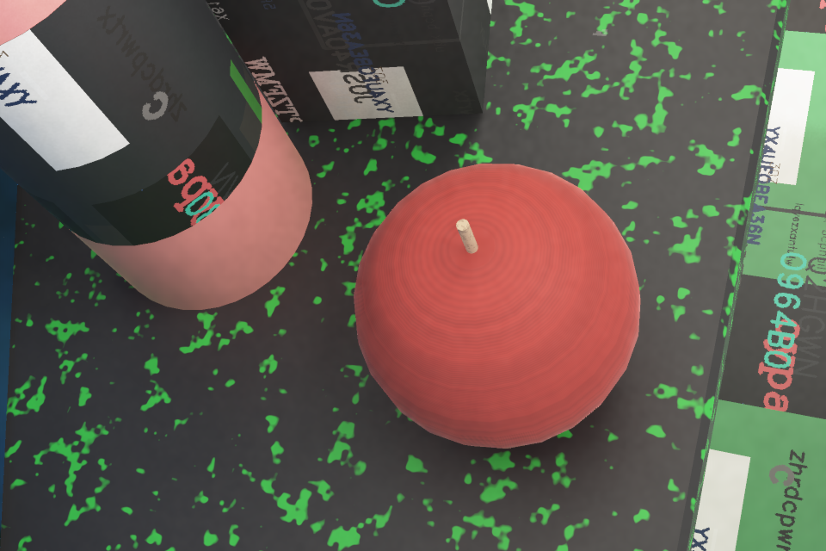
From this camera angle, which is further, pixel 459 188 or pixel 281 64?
pixel 281 64

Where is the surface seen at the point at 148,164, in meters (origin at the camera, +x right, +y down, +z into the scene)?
(-0.057, -0.024, 0.237)

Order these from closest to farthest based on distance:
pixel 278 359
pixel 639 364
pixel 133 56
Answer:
1. pixel 133 56
2. pixel 639 364
3. pixel 278 359

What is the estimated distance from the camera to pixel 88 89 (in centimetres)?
21.2

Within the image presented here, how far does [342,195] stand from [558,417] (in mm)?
104

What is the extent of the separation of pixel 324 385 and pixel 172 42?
9.8cm

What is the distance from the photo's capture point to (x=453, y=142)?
0.989 ft

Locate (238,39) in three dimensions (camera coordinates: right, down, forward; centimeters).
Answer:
(-4.5, -6.1, 28.1)

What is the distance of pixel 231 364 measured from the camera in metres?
0.29

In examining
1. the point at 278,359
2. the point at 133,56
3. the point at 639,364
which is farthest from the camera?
the point at 278,359

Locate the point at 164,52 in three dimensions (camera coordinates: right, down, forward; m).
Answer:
(-0.051, -0.046, 0.223)

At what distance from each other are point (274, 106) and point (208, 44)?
0.07 metres

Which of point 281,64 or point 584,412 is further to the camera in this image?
point 281,64

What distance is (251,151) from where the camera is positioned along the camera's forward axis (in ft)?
0.86

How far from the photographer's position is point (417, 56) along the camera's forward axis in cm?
28.1

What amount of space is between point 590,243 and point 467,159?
8.1 cm

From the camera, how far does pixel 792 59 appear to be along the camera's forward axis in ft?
3.39

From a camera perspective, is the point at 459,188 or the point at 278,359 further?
the point at 278,359

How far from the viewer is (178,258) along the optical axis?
10.65 inches

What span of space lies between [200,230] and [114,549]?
84 mm

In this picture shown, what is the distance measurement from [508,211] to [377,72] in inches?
3.27

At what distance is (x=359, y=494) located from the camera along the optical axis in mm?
265

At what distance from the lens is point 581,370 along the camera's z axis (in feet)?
0.72
